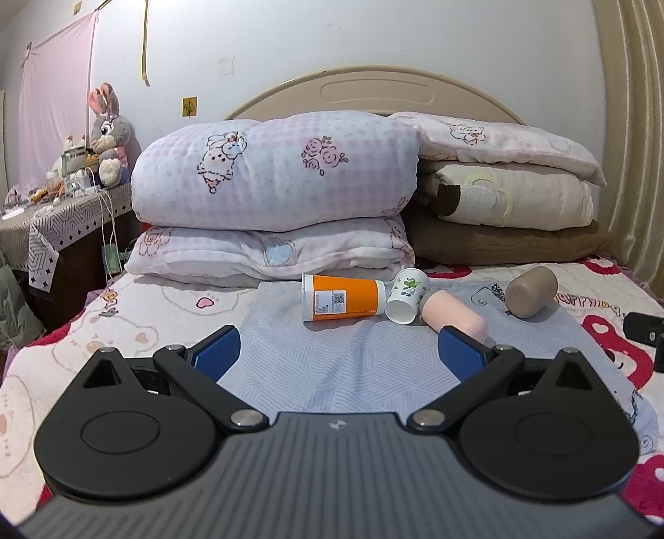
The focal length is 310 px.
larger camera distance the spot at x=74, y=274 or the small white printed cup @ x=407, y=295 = spot at x=74, y=274
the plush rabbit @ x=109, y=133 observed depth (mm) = 1023
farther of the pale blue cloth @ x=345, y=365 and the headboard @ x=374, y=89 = headboard
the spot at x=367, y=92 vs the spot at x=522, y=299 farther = spot at x=367, y=92
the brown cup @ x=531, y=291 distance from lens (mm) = 466
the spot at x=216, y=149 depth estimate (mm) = 589
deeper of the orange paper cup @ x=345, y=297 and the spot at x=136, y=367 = orange paper cup @ x=345, y=297
